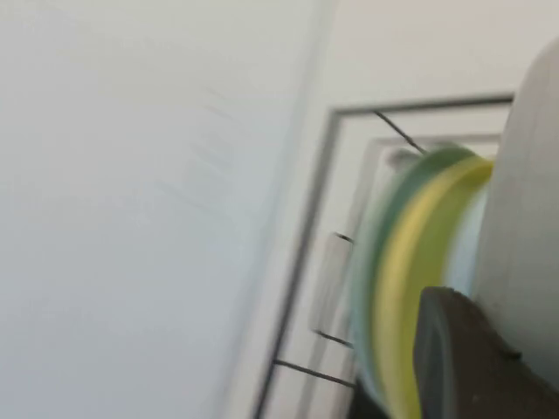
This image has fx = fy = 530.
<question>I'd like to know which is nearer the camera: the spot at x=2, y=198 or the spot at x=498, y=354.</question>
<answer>spot at x=498, y=354</answer>
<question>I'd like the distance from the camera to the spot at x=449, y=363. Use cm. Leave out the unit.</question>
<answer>8.8</answer>
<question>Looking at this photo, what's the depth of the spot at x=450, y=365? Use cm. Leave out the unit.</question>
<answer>8.7</answer>
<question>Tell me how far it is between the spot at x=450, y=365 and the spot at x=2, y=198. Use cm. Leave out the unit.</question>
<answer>45.2</answer>
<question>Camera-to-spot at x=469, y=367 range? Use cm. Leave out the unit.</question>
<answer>8.6</answer>
